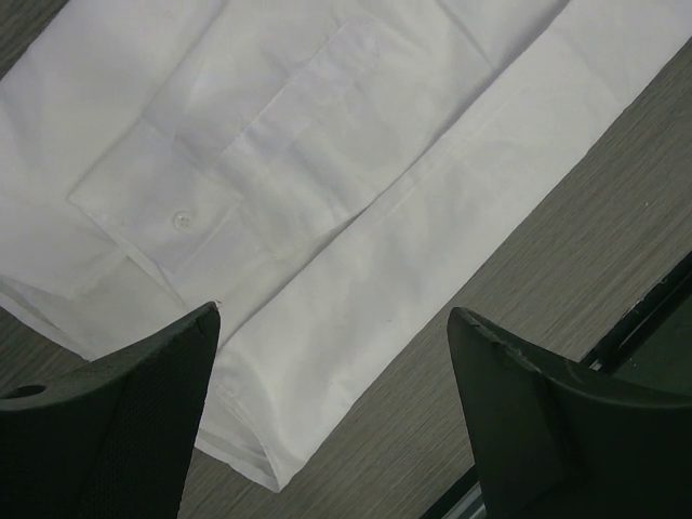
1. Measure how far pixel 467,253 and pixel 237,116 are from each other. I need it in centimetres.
16.0 cm.
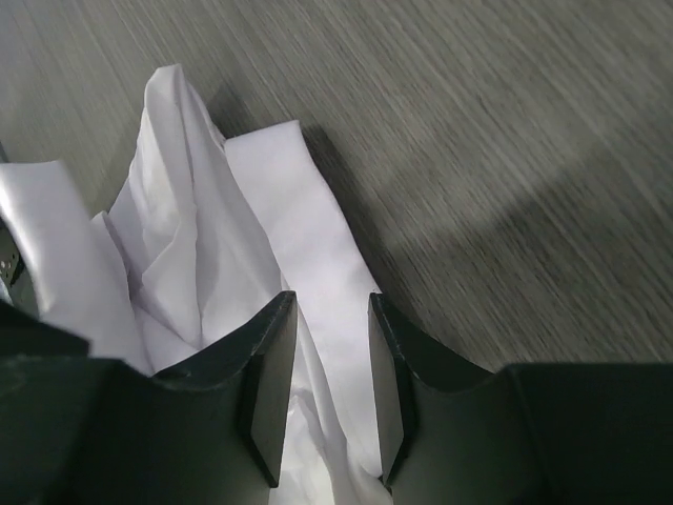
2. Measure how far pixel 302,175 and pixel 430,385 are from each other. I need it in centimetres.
13.9 cm.
